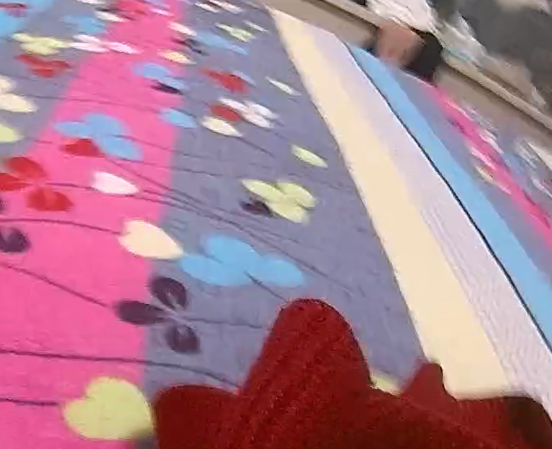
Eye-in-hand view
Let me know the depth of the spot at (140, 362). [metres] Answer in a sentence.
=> The spot at (140, 362) is at a depth of 0.299 m.
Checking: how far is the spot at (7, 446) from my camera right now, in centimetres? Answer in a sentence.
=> The range from the camera to the spot at (7, 446) is 22.1 cm.
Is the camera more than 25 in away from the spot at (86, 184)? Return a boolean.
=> false
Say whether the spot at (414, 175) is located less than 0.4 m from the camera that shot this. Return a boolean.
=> false
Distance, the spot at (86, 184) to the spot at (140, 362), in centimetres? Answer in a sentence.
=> A straight line from the spot at (86, 184) to the spot at (140, 362) would be 16.9 cm long.
